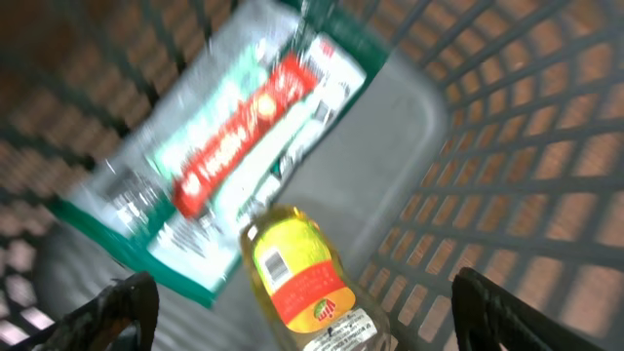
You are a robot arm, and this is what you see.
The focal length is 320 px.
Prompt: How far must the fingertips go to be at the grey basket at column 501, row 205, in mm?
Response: 149 mm

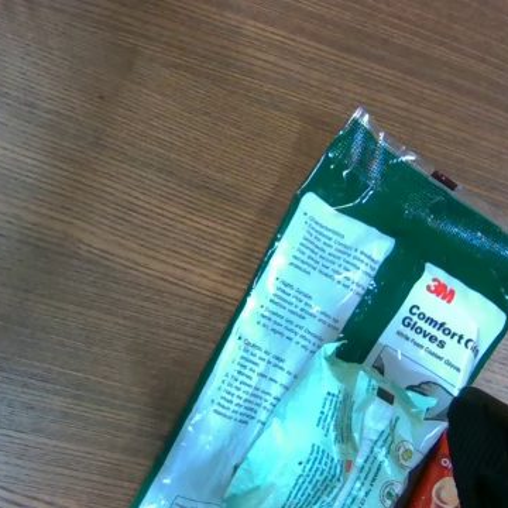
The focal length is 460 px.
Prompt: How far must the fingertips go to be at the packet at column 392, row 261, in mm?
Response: 165 mm

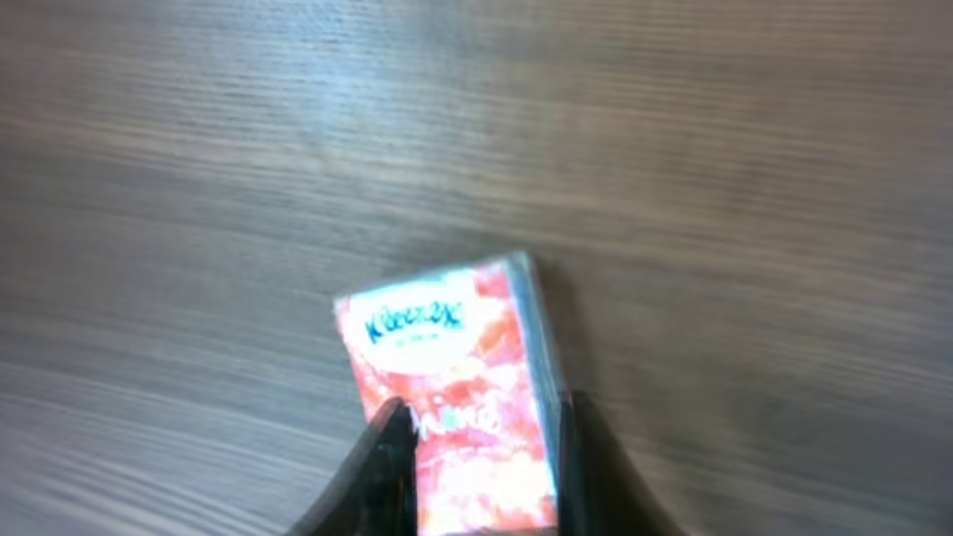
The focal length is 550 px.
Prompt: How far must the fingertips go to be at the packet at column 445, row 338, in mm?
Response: 29 mm

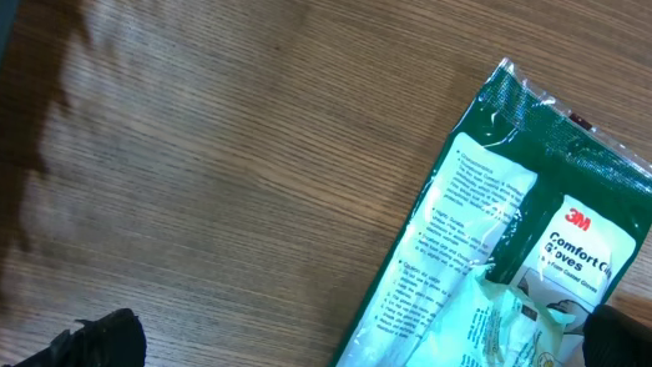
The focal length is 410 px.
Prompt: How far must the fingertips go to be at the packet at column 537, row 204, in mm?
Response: 165 mm

